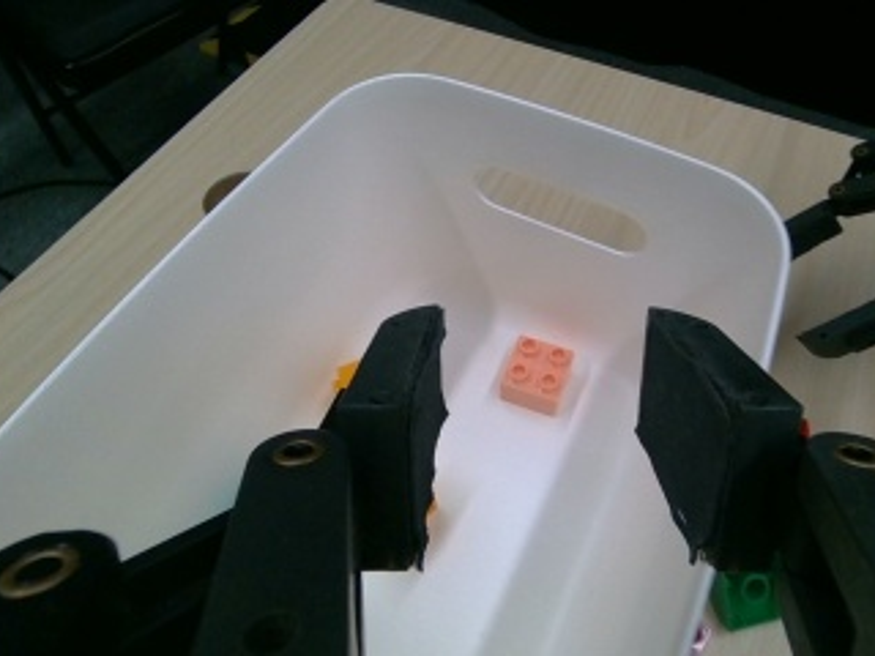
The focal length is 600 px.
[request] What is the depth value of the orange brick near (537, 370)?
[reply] 0.311 meters
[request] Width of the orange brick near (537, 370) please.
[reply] 0.032 meters
